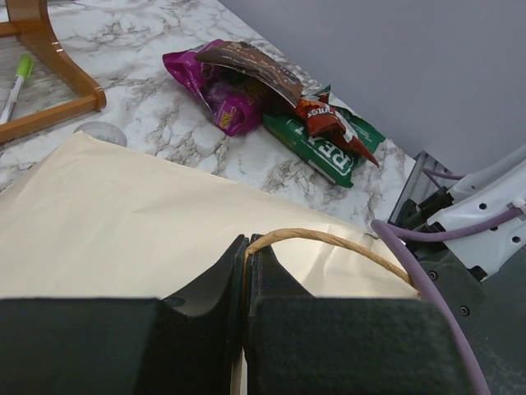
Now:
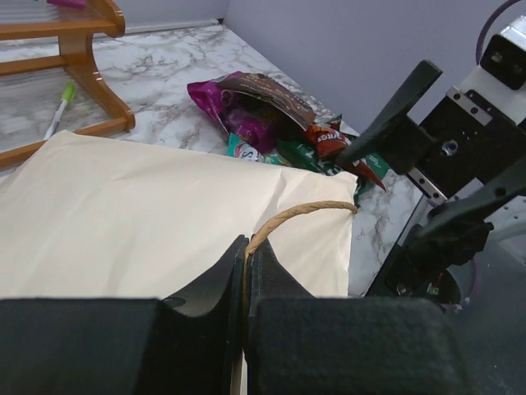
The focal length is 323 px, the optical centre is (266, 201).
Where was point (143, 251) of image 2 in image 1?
[126, 269]
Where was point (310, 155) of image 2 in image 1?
[299, 131]
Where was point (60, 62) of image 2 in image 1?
[11, 30]
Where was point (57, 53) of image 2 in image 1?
[6, 20]
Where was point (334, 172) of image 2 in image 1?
[325, 149]
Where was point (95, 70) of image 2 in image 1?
[54, 40]
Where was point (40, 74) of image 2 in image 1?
out of view
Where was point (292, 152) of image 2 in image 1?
[280, 129]
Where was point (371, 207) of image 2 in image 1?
[363, 184]
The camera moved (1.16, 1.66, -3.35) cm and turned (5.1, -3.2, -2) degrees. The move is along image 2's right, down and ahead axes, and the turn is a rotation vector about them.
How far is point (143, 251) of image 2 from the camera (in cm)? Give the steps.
Same point in image 1: (126, 269)
Lens distortion: small
With the camera's turn undone = (126, 269) rotated by (-5.1, 3.2, 2) degrees = (141, 293)
Parallax in y = 293 − 251 = 42 px
Pixels from centre = 293 − 201 = 92 px
Depth = (focal length × move down − pixels from centre × move ahead) / parallax = (323 × 1.66 − 92 × (-3.35)) / 42 = (536.18 − (-308.2)) / 42 = 844.38 / 42 = 20.1 cm
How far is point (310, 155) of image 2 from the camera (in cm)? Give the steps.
Same point in image 1: (299, 131)
Lens distortion: small
With the camera's turn undone = (299, 131) rotated by (-5.1, 3.2, 2) degrees = (319, 162)
Parallax in x = 319 − 310 = 9 px, too small to triangulate
Depth by eye ≈ 59.4 cm
